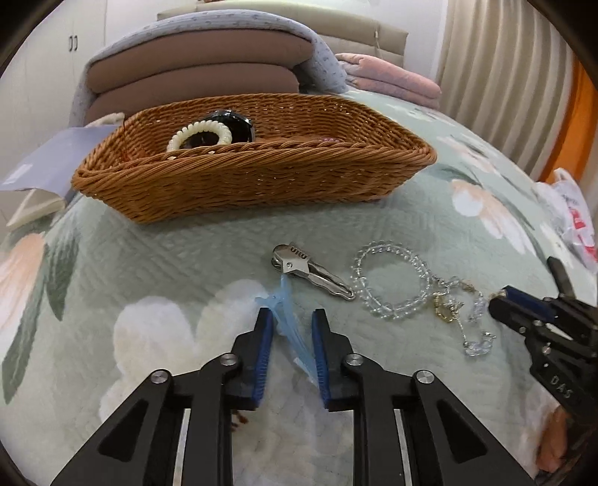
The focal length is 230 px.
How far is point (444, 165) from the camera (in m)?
0.31
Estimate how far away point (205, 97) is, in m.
0.45
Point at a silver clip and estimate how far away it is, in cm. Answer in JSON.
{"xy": [291, 260], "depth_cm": 13.3}
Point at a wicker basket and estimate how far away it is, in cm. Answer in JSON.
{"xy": [129, 172], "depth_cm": 9.5}
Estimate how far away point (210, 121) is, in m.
0.15
